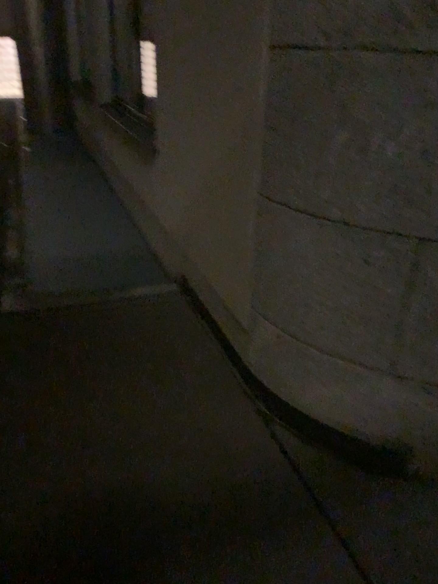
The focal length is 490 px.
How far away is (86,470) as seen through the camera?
186 centimetres

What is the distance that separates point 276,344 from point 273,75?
1.03m

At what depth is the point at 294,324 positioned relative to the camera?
6.22 feet

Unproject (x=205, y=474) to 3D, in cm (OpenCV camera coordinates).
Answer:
(-5, 72, 185)

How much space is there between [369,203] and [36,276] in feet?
8.17

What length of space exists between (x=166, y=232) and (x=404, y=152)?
2140 mm

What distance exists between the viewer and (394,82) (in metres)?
1.36

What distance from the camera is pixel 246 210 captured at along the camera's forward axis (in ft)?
6.57

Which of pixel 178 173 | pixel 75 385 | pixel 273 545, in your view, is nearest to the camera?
pixel 273 545

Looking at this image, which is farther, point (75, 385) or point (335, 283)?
point (75, 385)

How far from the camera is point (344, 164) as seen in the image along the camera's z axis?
1.53 metres

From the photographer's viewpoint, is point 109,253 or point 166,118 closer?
point 166,118

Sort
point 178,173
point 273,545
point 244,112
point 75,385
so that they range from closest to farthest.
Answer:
point 273,545 → point 244,112 → point 75,385 → point 178,173

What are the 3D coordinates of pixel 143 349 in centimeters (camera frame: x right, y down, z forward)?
(-40, 34, 259)

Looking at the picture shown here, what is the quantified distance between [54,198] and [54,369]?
2950mm

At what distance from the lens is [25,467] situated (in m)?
1.87

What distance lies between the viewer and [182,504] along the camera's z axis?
1727 millimetres

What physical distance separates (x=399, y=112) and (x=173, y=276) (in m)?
2.14

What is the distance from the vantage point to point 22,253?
365 cm

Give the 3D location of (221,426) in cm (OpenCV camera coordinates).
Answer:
(1, 60, 208)

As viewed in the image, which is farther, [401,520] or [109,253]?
[109,253]

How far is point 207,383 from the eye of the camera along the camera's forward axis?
234 cm

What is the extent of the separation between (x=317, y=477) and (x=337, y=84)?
1380 millimetres
